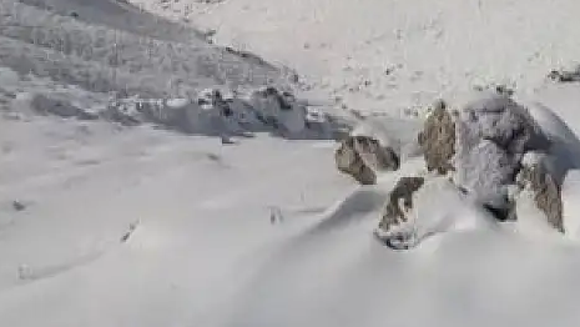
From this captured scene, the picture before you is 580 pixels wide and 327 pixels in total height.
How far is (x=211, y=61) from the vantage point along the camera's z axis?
2299 centimetres

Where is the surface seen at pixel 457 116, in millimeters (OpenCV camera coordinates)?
(1096, -309, 6844)

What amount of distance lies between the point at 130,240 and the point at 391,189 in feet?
5.82

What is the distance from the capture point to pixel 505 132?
664 centimetres

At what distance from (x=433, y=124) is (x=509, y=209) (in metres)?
1.05

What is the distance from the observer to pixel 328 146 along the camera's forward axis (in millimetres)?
10326

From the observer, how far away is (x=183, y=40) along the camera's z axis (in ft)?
86.3

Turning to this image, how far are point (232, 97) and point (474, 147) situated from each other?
29.3 ft

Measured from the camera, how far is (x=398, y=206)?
650 cm

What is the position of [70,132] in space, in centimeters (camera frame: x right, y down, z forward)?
(-242, -33, 1227)

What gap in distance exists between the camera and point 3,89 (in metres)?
14.7

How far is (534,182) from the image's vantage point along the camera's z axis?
6236mm

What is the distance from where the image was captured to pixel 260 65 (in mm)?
25644

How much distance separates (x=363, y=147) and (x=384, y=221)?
1624mm

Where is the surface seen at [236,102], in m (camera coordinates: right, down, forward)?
(-0.73, -0.84, 15.05)

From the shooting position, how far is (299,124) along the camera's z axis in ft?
52.0
